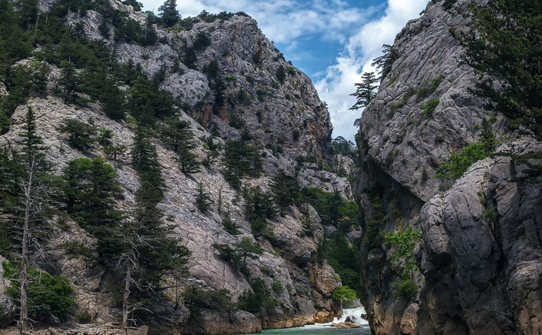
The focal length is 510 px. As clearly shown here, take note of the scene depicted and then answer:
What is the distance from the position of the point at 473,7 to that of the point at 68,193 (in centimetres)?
4626

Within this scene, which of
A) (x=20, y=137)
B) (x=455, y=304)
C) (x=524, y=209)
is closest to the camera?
(x=524, y=209)

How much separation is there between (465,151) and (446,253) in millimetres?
19978

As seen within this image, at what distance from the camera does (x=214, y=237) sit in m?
73.3

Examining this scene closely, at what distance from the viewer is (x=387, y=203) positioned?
189ft

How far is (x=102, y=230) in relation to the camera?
2113 inches

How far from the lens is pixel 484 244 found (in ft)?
75.1

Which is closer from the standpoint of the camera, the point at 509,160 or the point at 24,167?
the point at 509,160

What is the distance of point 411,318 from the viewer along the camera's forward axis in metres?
47.7

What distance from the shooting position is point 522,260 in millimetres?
20281

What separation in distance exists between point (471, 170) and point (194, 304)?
136ft

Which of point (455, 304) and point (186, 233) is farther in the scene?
point (186, 233)

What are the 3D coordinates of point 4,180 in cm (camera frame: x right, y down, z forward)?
(-2469, 120, 4772)

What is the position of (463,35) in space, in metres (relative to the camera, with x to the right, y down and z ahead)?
(8.67, -5.92, 23.17)

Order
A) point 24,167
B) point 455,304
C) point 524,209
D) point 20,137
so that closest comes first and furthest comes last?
point 524,209
point 455,304
point 24,167
point 20,137

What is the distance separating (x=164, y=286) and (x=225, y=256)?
1557 cm

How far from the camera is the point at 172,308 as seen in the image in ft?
187

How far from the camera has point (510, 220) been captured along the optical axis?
71.7 ft

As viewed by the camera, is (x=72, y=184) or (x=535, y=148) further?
(x=72, y=184)

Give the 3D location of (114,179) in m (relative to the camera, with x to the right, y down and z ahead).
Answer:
(-20.81, 1.61, 68.20)

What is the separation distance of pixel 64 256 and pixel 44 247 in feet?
7.41

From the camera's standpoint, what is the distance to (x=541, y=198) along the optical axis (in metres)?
20.9

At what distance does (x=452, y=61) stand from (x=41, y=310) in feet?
157
